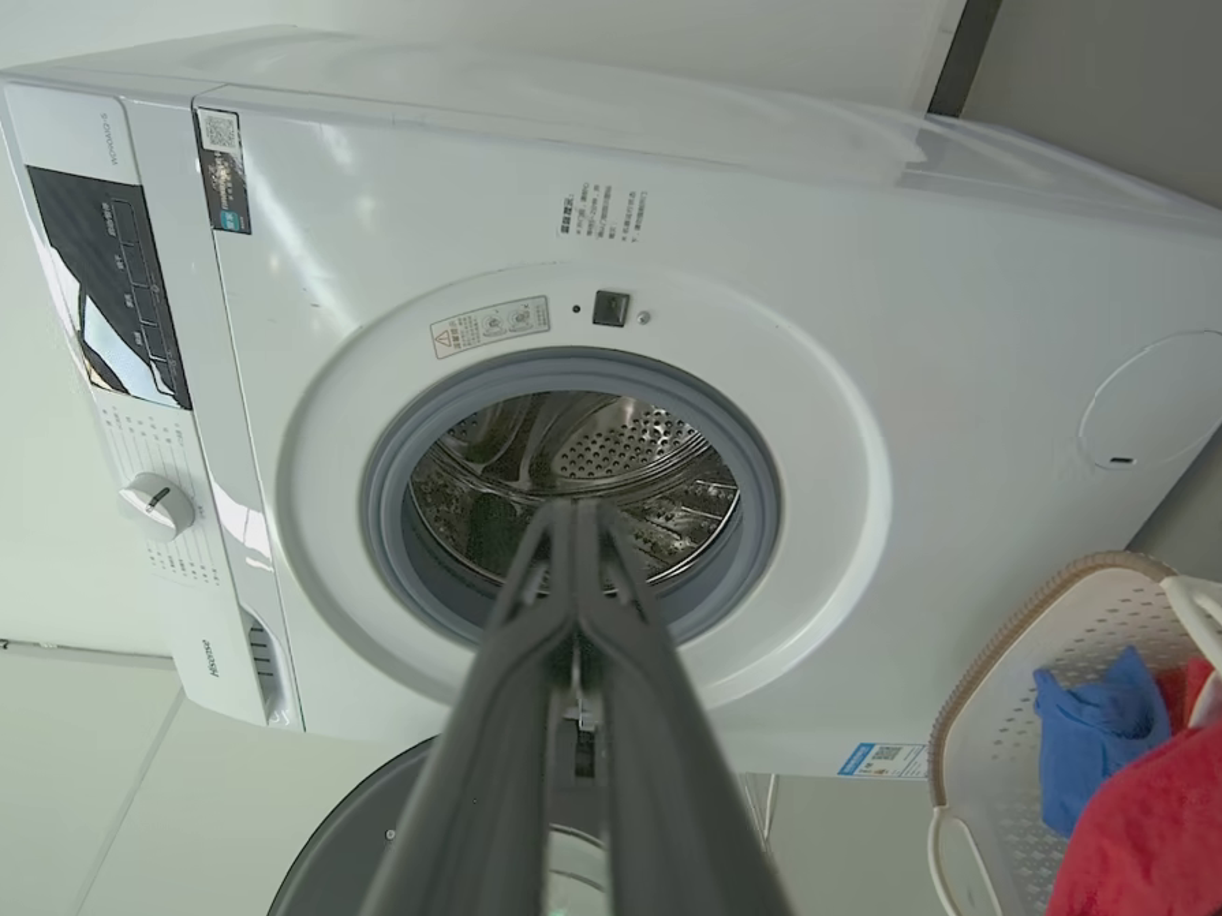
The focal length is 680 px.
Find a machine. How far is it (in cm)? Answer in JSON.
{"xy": [927, 316], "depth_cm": 41.8}
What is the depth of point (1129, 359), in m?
0.438
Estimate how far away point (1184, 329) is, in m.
0.425
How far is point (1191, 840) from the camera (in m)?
0.366
